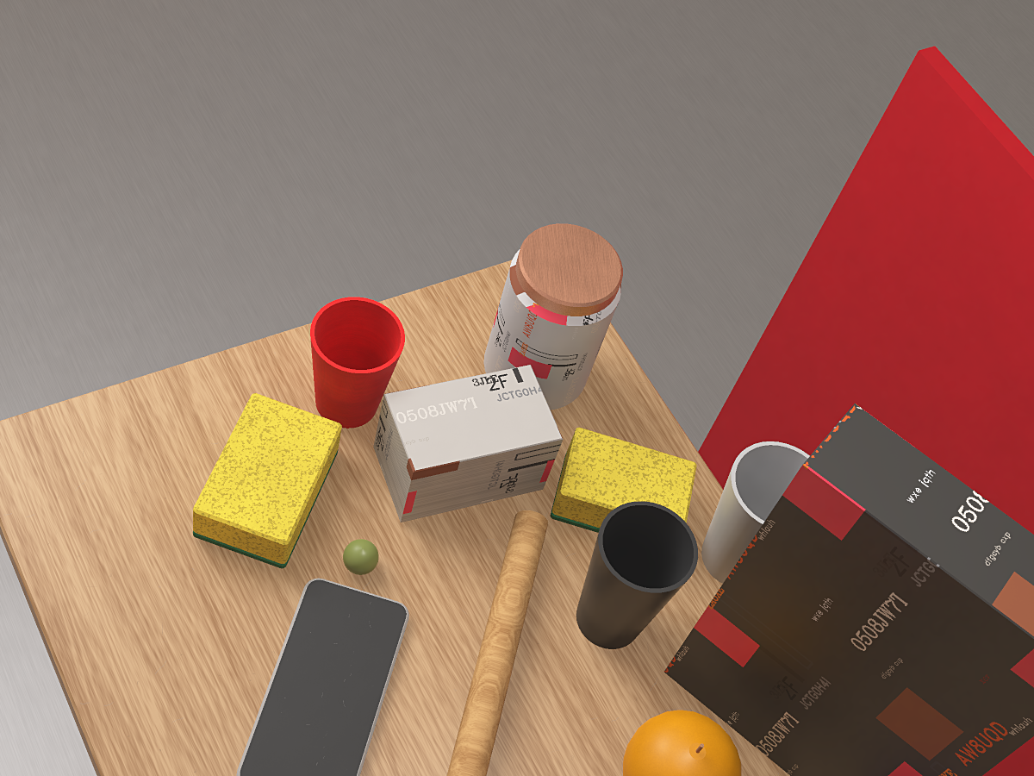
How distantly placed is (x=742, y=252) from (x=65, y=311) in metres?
1.128

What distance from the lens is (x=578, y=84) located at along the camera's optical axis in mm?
2663

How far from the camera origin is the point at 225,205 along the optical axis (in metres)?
2.344

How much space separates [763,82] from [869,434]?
6.777 ft

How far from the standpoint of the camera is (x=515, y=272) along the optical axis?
1.045 meters

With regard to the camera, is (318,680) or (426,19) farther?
(426,19)

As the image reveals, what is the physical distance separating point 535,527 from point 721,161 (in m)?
1.700

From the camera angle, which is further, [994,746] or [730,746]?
[730,746]

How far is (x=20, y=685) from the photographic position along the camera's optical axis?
183.9cm

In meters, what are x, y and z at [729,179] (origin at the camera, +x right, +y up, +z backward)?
(0.383, 0.375, -2.597)

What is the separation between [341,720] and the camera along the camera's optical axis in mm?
948

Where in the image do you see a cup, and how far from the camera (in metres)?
(643, 560), 1.009 metres

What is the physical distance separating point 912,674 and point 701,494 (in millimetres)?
299

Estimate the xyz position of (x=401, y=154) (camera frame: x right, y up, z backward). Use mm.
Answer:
(-198, 401, -2481)

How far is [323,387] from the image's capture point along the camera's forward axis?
104.5 cm

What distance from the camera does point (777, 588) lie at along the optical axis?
2.867 feet

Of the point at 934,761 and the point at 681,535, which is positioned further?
the point at 681,535

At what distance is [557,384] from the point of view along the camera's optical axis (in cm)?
109.3
